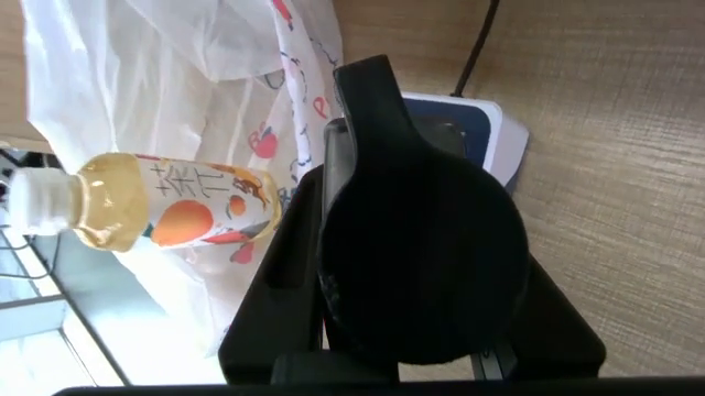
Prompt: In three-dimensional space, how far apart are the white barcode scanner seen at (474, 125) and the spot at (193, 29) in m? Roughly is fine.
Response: 0.29 m

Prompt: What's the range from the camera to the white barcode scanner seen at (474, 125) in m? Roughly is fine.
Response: 0.17 m

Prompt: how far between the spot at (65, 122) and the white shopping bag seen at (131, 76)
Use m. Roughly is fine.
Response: 0.08 m

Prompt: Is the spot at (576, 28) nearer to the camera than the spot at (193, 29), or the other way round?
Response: The spot at (576, 28)

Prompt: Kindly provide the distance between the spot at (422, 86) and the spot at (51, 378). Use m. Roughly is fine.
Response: 2.66 m

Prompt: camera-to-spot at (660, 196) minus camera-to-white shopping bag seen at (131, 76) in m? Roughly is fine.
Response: -0.16 m

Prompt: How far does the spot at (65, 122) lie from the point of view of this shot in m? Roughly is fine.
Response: 0.28 m

